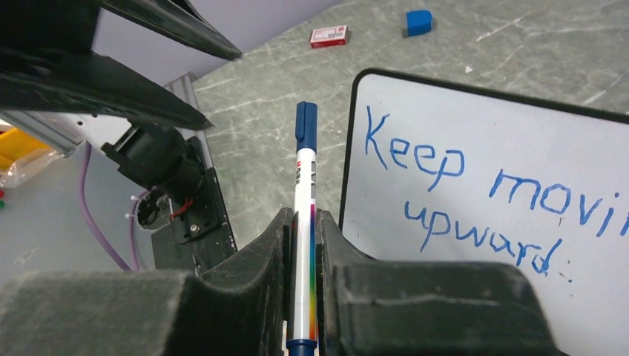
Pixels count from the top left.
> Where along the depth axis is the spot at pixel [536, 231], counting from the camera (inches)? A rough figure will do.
10 inches.
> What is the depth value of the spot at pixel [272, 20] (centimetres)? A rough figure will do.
67 centimetres.
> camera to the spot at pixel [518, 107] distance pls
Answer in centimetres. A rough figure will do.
23 centimetres.
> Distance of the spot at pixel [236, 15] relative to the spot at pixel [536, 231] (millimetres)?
626 millimetres.
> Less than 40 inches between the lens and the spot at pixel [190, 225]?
Yes.
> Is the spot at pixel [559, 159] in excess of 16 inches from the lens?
No.
